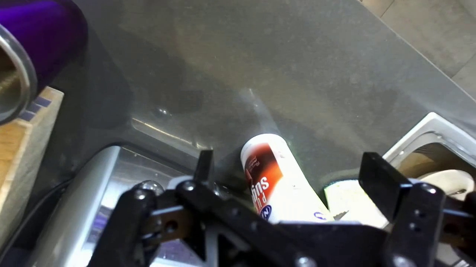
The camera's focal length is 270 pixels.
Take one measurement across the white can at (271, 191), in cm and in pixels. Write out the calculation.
Physical span ≈ 7.4 cm
Edge pixels: (253, 203), (302, 173)
Span in pixels = √((302 − 253)² + (203 − 173)²) = 57 px
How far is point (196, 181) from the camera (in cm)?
12.1
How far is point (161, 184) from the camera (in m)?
0.34
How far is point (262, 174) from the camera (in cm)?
35.8
